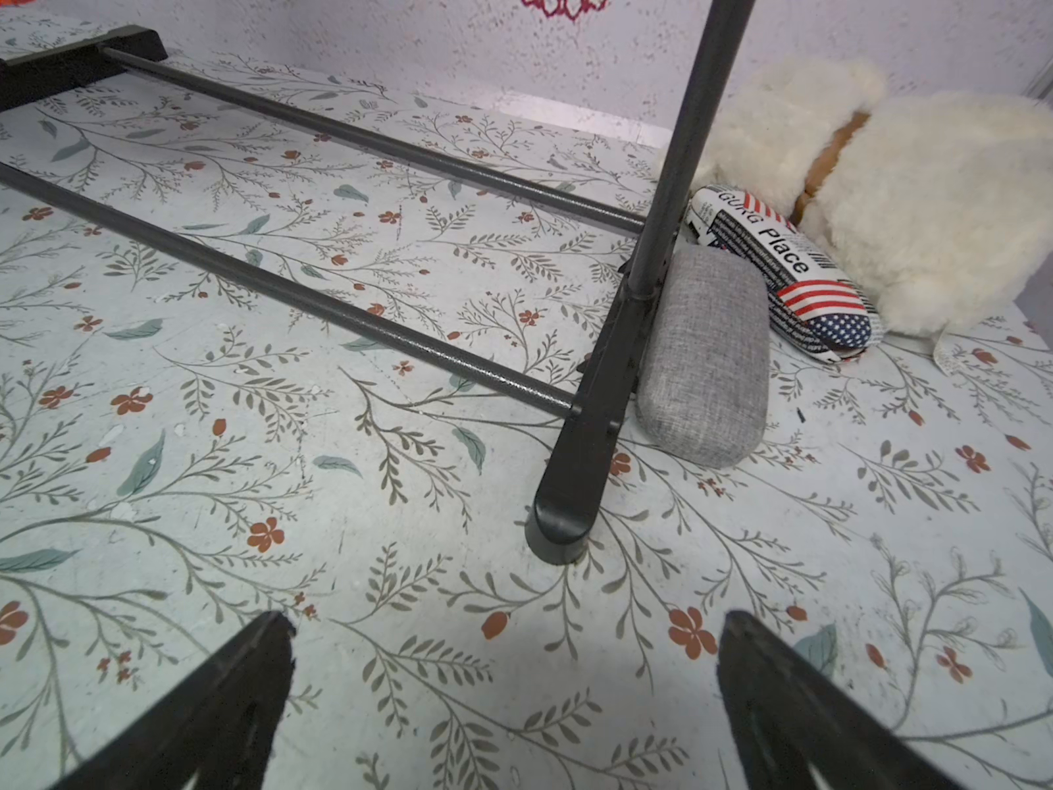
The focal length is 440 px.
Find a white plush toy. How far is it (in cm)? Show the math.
Pixel: (938, 190)
Endpoints: (877, 310), (942, 92)
Span in the image = √((942 − 877)² + (310 − 92)²) = 227 px
Physical span ≈ 14.3 cm
Distance from the camera = focal length × physical span / span in the image = 440 × 14.3 / 227 = 27.7 cm
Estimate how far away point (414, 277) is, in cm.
30.3
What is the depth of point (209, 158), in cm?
37.4
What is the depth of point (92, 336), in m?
0.24
